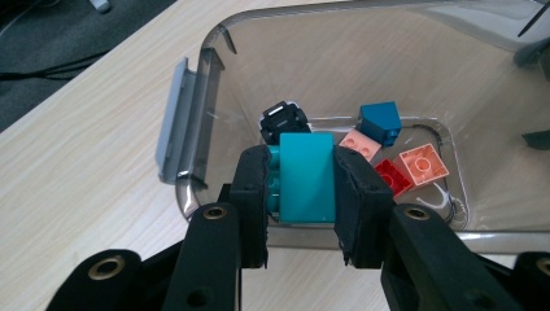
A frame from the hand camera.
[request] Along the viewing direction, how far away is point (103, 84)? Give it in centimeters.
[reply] Close to 37.0 cm.
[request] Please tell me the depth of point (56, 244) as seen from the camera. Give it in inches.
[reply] That's 11.4 in.
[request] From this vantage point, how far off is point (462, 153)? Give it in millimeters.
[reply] 273 mm from the camera.
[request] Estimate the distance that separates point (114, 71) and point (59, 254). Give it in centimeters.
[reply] About 23.3 cm, straight-line.
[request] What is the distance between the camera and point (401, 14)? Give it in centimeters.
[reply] Around 19.6 cm.
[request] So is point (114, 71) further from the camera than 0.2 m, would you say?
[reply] Yes
